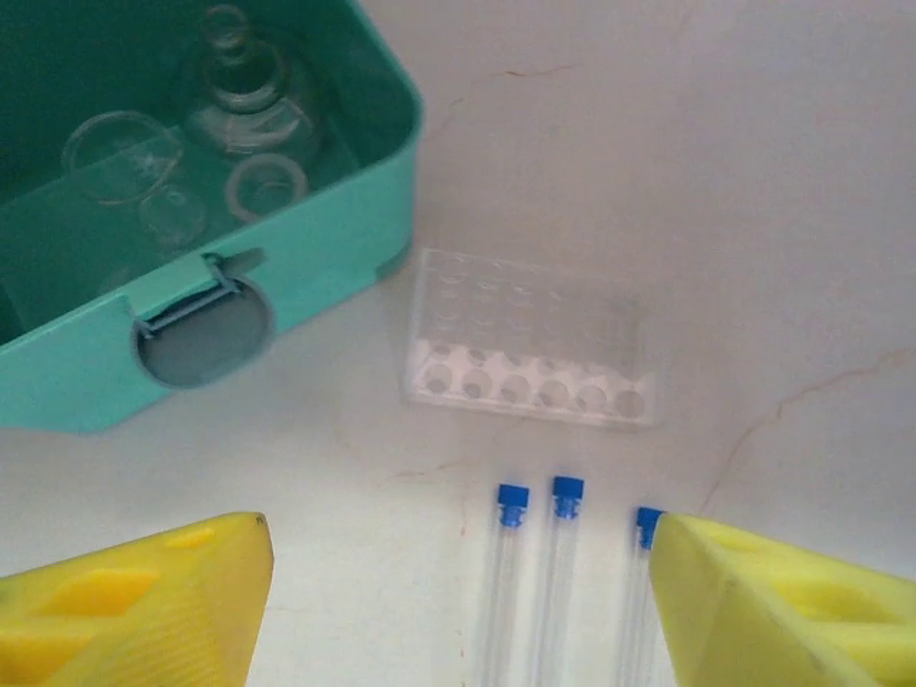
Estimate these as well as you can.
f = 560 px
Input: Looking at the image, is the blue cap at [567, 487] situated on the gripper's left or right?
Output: Right.
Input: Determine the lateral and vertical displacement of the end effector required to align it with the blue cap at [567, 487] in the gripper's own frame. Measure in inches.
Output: 2.1 inches to the right; 4.8 inches down.
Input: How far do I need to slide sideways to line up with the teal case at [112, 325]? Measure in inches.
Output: 4.7 inches to the left.
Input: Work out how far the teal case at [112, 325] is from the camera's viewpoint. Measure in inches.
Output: Roughly 7.5 inches.
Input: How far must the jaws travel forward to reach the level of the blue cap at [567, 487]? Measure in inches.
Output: Roughly 6.1 inches.
